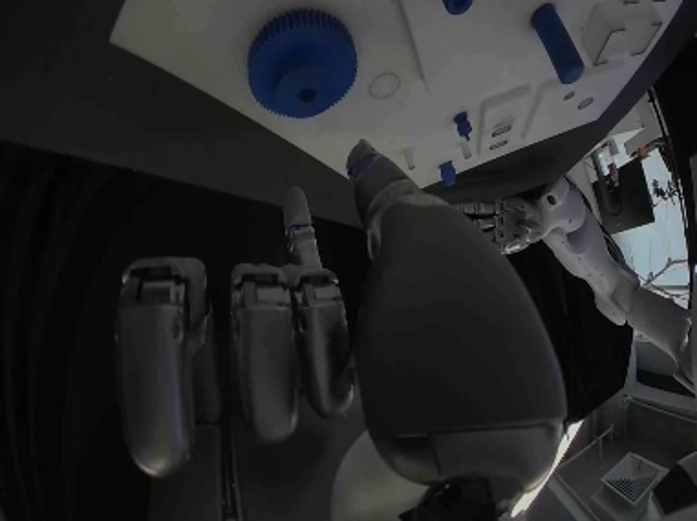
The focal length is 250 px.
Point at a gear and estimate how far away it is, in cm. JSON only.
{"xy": [304, 64], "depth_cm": 10.4}
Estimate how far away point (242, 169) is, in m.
0.216
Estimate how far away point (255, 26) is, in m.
0.098
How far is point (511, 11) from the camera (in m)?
0.096
